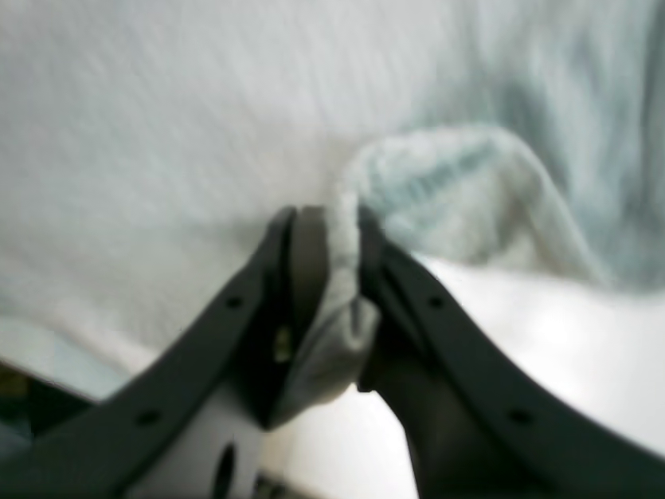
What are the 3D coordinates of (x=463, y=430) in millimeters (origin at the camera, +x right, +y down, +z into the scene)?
(19, 26, 62)

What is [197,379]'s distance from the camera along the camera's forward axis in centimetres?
6.4

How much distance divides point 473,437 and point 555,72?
0.127m

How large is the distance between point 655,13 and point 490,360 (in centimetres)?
13.3

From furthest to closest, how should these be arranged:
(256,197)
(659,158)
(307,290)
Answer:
1. (256,197)
2. (659,158)
3. (307,290)

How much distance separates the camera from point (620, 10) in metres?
0.136

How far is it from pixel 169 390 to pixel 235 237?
15.2 cm

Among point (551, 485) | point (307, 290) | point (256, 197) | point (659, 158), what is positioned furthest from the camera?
point (256, 197)

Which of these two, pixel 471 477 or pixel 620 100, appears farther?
pixel 620 100

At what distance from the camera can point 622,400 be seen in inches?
5.90

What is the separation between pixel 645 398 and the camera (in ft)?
0.481

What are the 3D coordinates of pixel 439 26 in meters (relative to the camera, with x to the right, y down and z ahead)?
(0.038, -0.078, 0.156)

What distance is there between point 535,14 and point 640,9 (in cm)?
3.0

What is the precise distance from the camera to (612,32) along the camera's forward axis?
0.137 m

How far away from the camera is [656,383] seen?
0.145 meters

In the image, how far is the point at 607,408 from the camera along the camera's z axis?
0.498 feet

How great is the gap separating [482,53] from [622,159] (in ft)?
0.189

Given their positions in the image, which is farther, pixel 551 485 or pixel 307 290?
pixel 307 290

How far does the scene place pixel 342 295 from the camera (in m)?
0.090

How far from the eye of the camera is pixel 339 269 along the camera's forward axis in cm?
9.4

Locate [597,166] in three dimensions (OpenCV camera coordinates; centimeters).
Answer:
(8.4, -2.6, 13.7)

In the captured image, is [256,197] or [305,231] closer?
[305,231]
